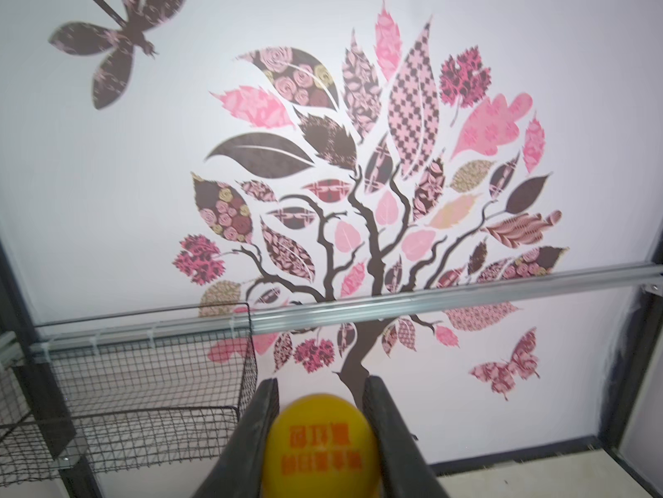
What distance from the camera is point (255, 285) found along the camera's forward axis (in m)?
0.500

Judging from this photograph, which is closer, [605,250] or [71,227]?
[71,227]

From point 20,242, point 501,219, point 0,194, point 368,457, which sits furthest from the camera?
point 501,219

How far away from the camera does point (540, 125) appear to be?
19.03 inches

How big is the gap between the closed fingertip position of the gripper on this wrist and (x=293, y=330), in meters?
0.471

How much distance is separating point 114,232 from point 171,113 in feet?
0.656

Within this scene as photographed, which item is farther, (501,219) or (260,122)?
(501,219)

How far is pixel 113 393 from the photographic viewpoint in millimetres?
519

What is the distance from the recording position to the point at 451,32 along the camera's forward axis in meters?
0.412

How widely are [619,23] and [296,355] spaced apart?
757 mm

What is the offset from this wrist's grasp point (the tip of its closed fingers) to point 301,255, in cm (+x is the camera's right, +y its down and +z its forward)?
(-4.9, -3.7, 39.9)

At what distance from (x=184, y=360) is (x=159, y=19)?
51.9 cm

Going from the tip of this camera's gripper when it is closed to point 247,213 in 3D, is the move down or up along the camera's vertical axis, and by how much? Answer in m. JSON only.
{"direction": "up", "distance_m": 0.103}

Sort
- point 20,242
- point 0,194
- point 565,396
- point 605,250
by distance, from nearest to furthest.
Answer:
point 0,194 < point 20,242 < point 605,250 < point 565,396

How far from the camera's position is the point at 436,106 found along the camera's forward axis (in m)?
0.445

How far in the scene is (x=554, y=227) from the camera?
0.560 metres

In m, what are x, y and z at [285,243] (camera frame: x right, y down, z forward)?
(-0.082, -0.010, 0.481)

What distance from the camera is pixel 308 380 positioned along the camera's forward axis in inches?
23.50

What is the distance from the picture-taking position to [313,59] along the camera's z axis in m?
0.392

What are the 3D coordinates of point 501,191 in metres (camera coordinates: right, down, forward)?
(0.306, -0.097, 0.516)

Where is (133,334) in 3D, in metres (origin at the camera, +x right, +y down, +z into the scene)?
(-0.336, 0.134, 0.455)

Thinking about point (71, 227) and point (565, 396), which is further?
point (565, 396)

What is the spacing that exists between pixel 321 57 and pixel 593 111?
0.472m

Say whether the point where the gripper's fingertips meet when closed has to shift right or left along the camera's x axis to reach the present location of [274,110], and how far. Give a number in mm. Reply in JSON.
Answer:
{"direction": "left", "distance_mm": 80}

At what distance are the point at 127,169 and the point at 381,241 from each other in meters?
0.424

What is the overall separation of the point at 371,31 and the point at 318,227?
284mm

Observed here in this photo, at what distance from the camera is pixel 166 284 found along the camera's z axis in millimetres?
467
